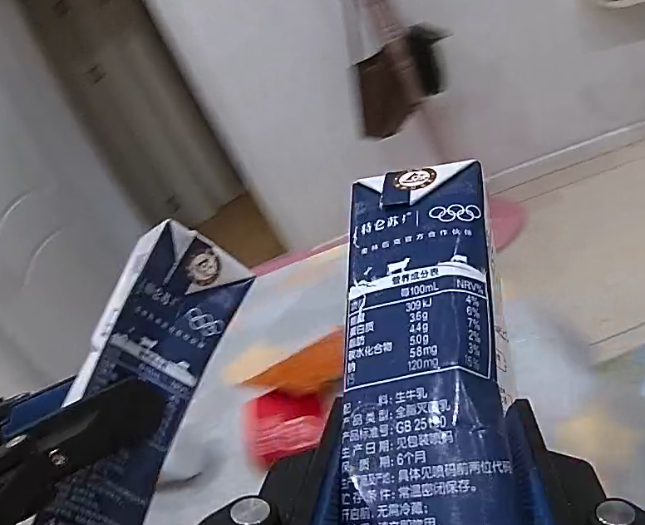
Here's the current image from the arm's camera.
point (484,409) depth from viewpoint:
9 centimetres
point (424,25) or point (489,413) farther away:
point (424,25)
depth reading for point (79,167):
218 centimetres
